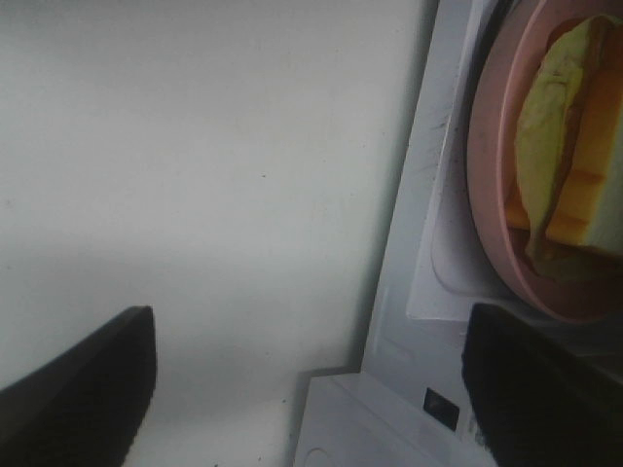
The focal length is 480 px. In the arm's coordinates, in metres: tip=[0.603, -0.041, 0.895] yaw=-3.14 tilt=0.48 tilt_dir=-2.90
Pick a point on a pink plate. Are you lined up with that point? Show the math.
Pink plate: pixel (518, 51)
Going straight down, the gripper lands at: (172, 210)
Error right in the image ≈ 0.142 m
Error up in the image ≈ 0.078 m
Image right, in the arm's axes = (cos(yaw), sin(yaw)) = (cos(-3.14), sin(-3.14)) = (-1.000, -0.002)
Image up, in the arm's axes = (-sin(yaw), cos(yaw)) = (0.002, -1.000)
Move = error right × image right + error up × image up = 0.142 × (-1.000, -0.002) + 0.078 × (0.002, -1.000) = (-0.142, -0.078) m
Goal = tip + move = (0.603, -0.041) + (-0.142, -0.078) = (0.461, -0.119) m
Length of the move = √((-0.142)² + (-0.078)²) = 0.162 m
Lined up (within 0.02 m)? 0.162 ≥ 0.02, so no
